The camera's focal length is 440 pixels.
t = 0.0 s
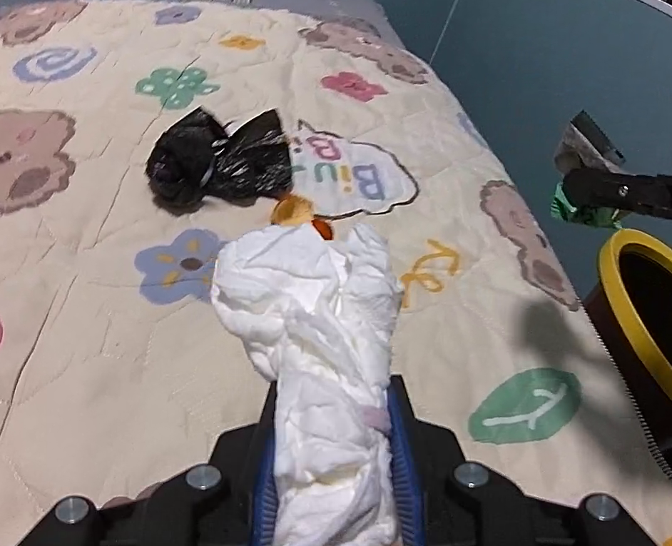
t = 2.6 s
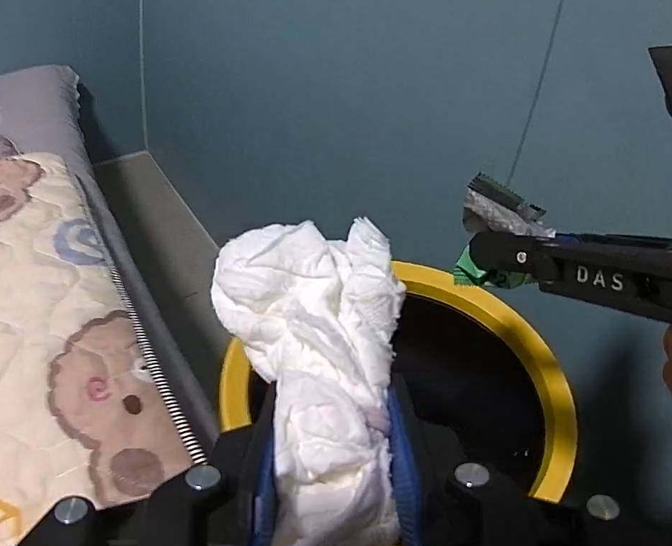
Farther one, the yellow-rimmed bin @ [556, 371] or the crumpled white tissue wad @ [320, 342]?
The yellow-rimmed bin
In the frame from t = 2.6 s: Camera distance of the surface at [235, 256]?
About 14.2 cm
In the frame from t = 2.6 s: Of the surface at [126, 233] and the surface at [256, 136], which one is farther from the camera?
The surface at [126, 233]
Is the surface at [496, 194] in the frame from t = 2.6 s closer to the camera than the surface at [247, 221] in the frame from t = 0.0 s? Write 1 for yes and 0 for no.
1
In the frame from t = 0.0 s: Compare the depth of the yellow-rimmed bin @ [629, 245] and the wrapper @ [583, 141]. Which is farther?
The yellow-rimmed bin
